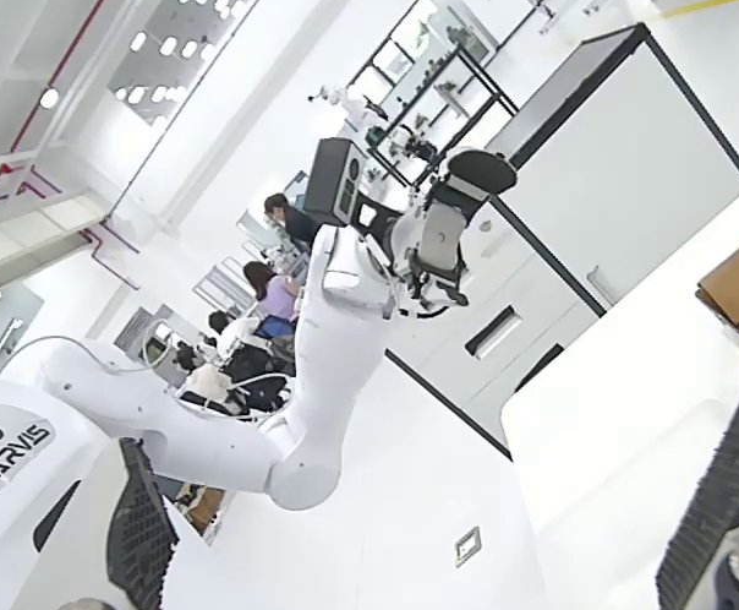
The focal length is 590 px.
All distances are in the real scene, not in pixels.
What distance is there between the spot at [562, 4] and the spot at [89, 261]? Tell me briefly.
roughly 4.98 m
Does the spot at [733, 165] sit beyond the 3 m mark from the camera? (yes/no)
no
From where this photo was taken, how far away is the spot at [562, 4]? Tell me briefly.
Looks like 5.03 m.
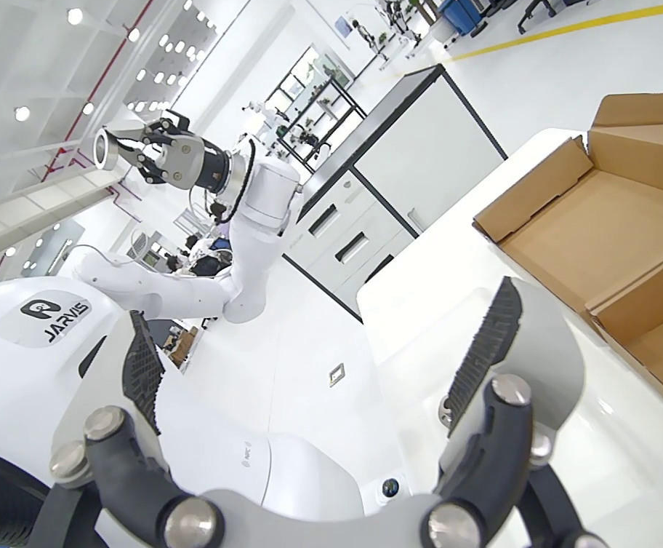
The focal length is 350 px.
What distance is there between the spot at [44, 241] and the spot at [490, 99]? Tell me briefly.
roughly 6.69 m
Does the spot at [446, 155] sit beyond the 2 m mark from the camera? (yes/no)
no
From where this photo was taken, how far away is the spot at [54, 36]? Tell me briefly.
Looks like 4.09 m.
